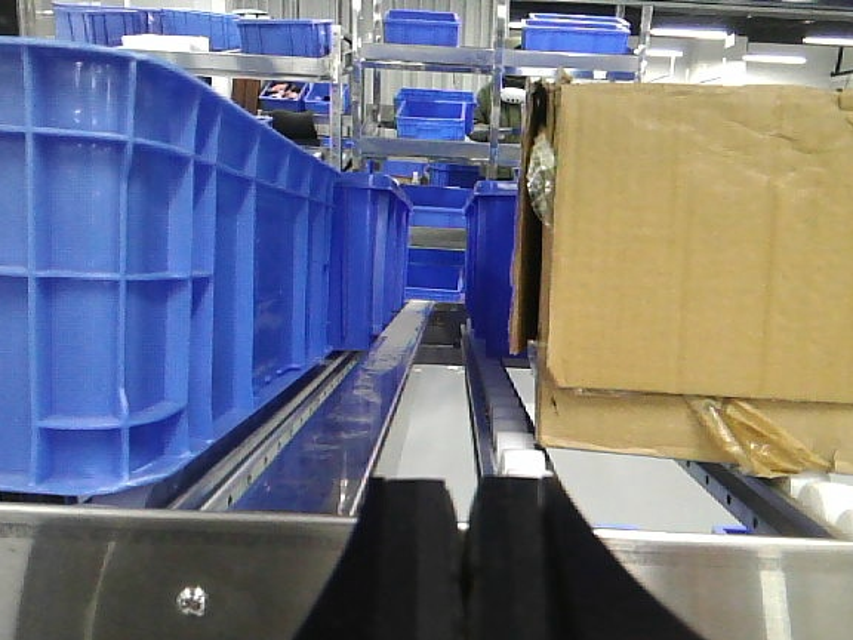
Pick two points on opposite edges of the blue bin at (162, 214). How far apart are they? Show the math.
True size ~ 16.1 cm
Edge pixels: (162, 62), (162, 477)
Size in the image = 477 - 62 = 415 px
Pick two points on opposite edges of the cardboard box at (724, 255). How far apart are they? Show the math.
True size ~ 19.1 cm
Edge pixels: (723, 460), (725, 88)
Size in the image = sqrt((725 - 723)**2 + (460 - 88)**2) = 372 px
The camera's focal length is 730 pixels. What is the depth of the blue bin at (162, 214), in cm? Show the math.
Distance = focal length * true size / size in the image = 730 * 16.1 / 415 = 28.3 cm
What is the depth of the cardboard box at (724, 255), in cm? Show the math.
Distance = focal length * true size / size in the image = 730 * 19.1 / 372 = 37.5 cm
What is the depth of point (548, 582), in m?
0.089
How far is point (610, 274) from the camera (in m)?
0.384
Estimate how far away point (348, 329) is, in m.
0.754
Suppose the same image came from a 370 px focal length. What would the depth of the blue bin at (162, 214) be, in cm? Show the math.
Distance = focal length * true size / size in the image = 370 * 16.1 / 415 = 14.4 cm
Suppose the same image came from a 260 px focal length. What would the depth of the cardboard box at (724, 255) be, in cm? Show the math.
Distance = focal length * true size / size in the image = 260 * 19.1 / 372 = 13.3 cm
